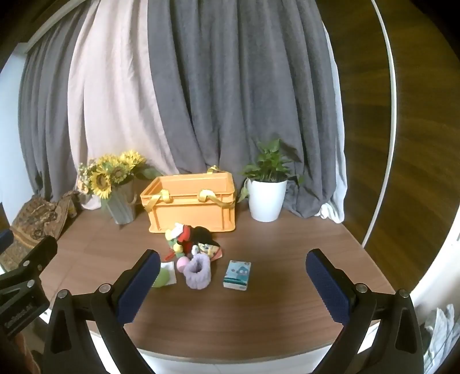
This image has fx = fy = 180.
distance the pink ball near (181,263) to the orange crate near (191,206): 17.8 cm
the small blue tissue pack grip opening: 5.3 cm
